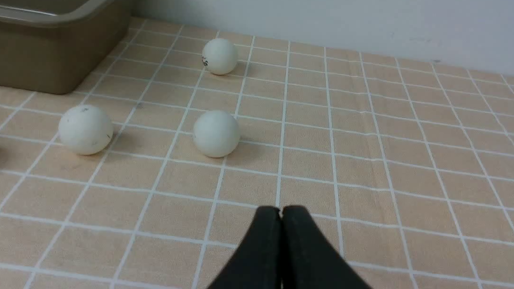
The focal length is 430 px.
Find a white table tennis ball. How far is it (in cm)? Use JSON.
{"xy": [217, 134], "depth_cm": 34.6}
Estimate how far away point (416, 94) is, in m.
0.505
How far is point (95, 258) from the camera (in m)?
0.275
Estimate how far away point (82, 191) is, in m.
0.318
